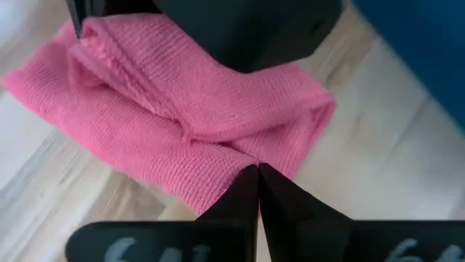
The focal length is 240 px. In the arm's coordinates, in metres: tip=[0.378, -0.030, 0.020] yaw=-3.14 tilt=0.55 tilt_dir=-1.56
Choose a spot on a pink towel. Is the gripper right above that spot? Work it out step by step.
Pink towel: pixel (182, 124)
Spot straight below the gripper: (252, 176)
Error right in the picture ≈ -0.036 m
Error up in the picture ≈ 0.024 m
Picture right, in the arm's axes = (cos(yaw), sin(yaw)) = (cos(-3.14), sin(-3.14)) = (-1.000, -0.002)
Picture up, in the arm's axes = (-sin(yaw), cos(yaw)) = (0.002, -1.000)
Move = error right · picture right + error up · picture up = -0.036 · (-1.000, -0.002) + 0.024 · (0.002, -1.000) = (0.036, -0.024) m
New position = tip + move = (0.378, -0.030) + (0.036, -0.024) = (0.414, -0.054) m
Length of the move = √(0.036² + (-0.024)²) = 0.043 m
Lined up (within 0.02 m)? 0.043 ≥ 0.02, so no
